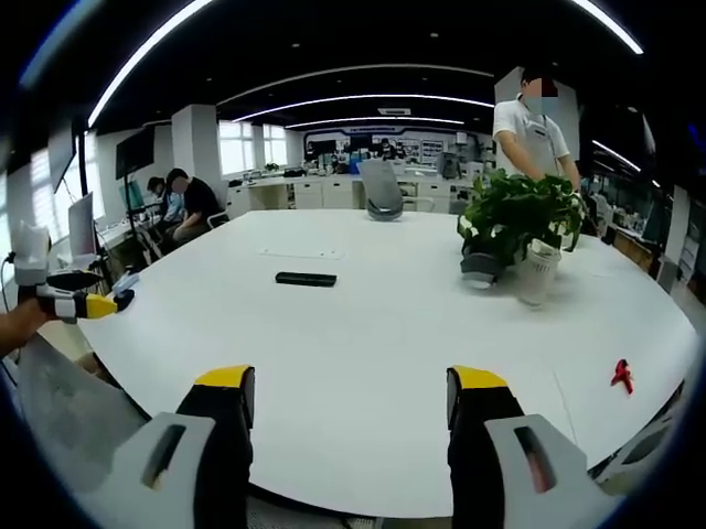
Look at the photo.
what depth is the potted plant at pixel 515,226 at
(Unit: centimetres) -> 45 centimetres.
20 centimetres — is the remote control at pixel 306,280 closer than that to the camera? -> No.
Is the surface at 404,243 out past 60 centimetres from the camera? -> Yes.
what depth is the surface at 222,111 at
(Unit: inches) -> 145 inches.
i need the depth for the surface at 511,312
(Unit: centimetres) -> 39 centimetres.
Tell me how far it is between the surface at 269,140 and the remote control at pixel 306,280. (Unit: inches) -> 230 inches.
